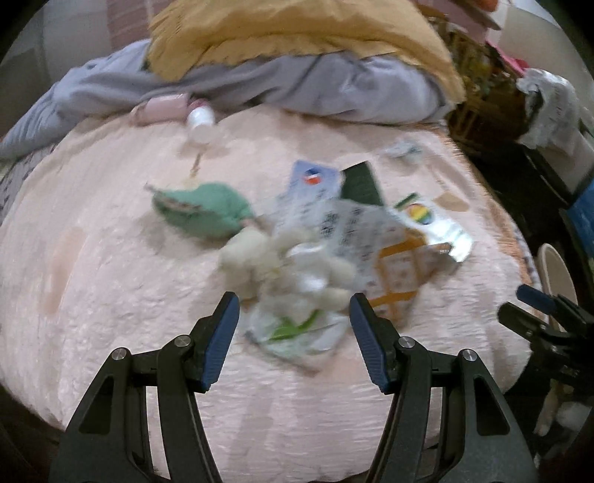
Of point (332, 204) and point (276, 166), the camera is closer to point (332, 204).
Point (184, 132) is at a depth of thirty-four centimetres.
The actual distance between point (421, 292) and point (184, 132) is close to forty-three centimetres.
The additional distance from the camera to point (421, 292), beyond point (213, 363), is thirteen centimetres.
